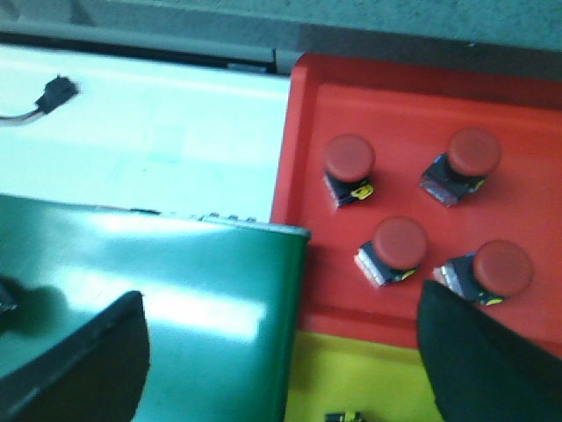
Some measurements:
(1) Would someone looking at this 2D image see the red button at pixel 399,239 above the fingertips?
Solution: Yes.
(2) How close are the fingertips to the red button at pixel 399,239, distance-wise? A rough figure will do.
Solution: Around 201 millimeters to the red button at pixel 399,239.
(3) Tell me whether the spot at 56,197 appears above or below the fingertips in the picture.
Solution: The spot at 56,197 appears above the fingertips in the picture.
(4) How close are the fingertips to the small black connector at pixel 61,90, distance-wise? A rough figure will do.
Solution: Around 398 millimeters to the small black connector at pixel 61,90.
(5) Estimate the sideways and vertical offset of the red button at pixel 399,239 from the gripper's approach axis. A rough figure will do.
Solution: The alignment correction needed for the red button at pixel 399,239 in gripper coordinates is 79 millimeters right and 60 millimeters down.
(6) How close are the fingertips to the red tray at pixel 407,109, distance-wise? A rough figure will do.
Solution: Around 343 millimeters to the red tray at pixel 407,109.
